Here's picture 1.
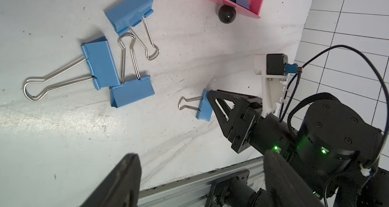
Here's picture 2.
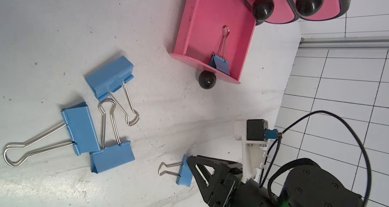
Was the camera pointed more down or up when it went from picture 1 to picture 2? up
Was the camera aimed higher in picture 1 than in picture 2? no
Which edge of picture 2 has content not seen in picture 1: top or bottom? top
